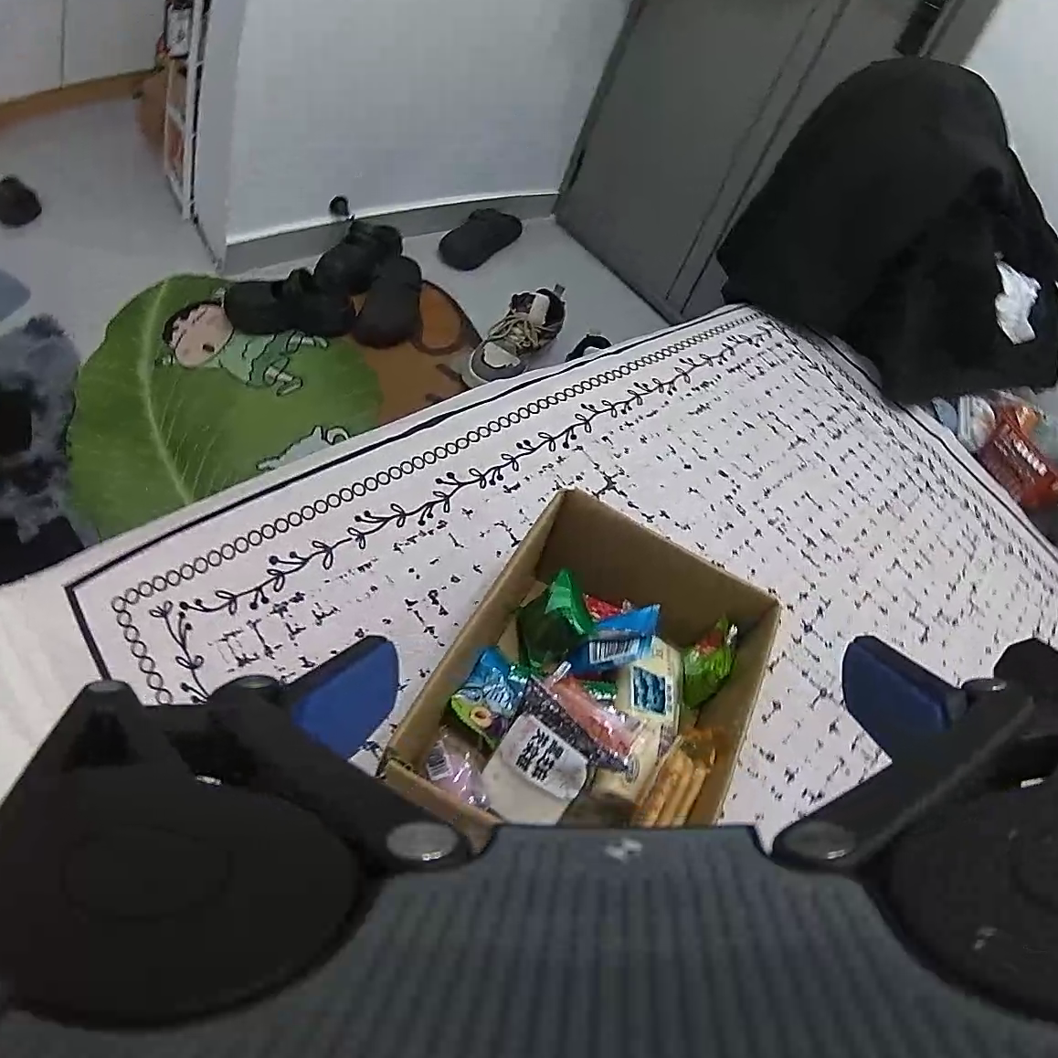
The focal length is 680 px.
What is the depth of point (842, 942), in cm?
4.6
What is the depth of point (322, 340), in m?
1.141
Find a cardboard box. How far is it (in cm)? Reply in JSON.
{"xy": [616, 556], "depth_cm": 42.0}
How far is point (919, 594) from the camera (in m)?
0.577
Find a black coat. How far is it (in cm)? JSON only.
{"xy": [880, 227], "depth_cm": 68.0}
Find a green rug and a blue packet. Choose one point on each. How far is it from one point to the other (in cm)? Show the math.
Green rug: pixel (189, 408), depth: about 94.1 cm
Blue packet: pixel (620, 639), depth: about 38.1 cm
Difference in the image plane: about 73.2 cm
Depth difference = 94.1 - 38.1 = 56.0 cm
Distance = sqrt(difference in the image plane^2 + depth difference^2) = sqrt(73.2^2 + 56.0^2) = 92.2 cm
